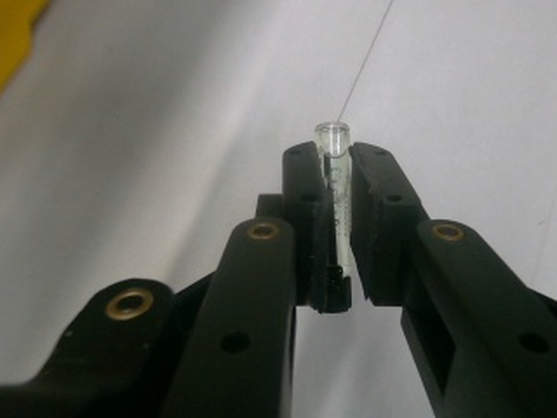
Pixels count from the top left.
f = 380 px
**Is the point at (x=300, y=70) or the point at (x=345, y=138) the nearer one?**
the point at (x=345, y=138)

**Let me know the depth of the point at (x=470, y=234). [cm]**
7.7 cm

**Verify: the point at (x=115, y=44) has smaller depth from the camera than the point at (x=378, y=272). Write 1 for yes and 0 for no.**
0

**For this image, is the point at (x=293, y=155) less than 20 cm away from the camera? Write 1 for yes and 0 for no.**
1

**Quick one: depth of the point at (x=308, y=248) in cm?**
8.7 cm

